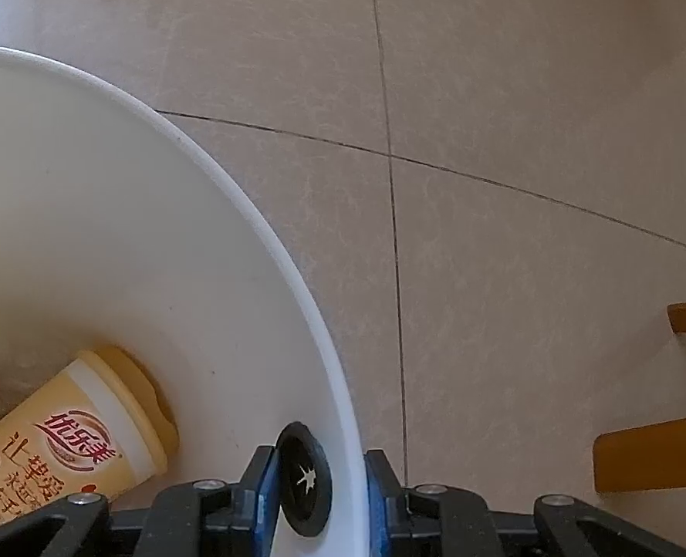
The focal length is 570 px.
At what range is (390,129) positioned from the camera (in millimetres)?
542

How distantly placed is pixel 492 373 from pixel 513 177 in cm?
21.9

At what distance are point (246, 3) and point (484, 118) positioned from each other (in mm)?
279

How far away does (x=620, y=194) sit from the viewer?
2.235 feet

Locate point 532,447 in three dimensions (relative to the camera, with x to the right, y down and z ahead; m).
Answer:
(0.177, 0.153, 0.500)

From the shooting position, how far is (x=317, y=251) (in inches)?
18.37

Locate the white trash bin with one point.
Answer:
(187, 148)

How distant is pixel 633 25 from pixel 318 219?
0.82 meters

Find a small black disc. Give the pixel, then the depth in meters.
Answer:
[302,480], 0.130 meters

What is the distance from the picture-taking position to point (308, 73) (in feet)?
1.71

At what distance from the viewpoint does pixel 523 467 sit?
489 millimetres

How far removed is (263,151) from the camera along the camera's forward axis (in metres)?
0.47

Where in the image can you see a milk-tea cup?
(55, 441)

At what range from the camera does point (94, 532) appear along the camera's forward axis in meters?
0.08

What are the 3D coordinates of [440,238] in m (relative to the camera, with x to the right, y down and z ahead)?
(0.089, -0.037, 0.525)

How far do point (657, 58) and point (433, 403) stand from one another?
838mm

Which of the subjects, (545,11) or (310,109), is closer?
(310,109)

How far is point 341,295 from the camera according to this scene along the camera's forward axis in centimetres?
46.4

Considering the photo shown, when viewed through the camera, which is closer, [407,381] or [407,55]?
[407,381]
